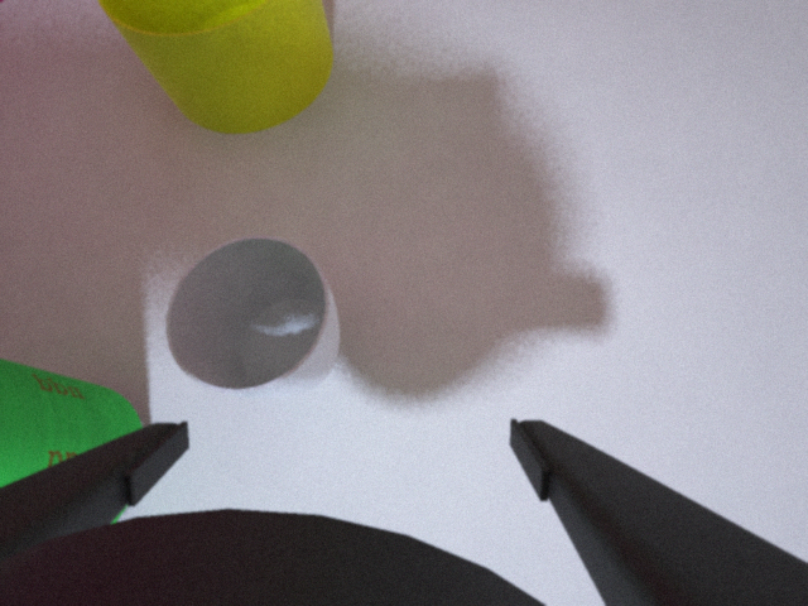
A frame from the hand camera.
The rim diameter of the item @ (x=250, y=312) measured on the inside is 53 millimetres.
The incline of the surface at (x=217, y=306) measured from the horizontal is 81°.
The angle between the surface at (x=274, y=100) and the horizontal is 88°.
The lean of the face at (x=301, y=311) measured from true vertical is 90°.
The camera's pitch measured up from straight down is 21°.
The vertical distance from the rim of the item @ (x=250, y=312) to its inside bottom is 44 millimetres.
